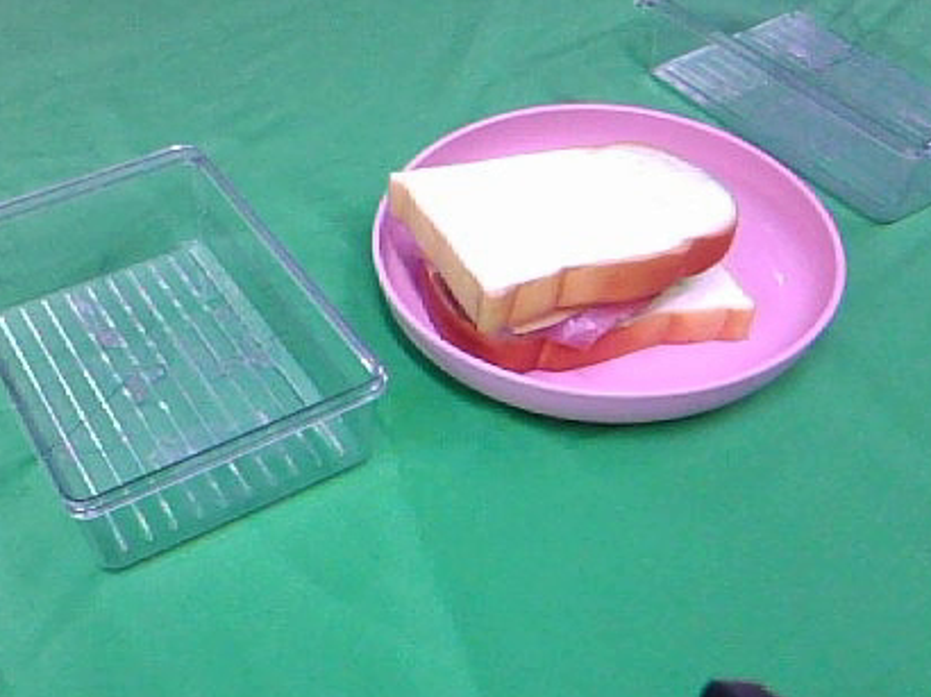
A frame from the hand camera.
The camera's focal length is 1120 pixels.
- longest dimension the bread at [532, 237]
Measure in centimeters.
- 13.5 cm
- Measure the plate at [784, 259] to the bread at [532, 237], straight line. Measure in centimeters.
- 13.3 cm
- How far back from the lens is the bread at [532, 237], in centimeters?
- 48.0 cm
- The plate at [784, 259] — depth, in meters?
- 0.526 m
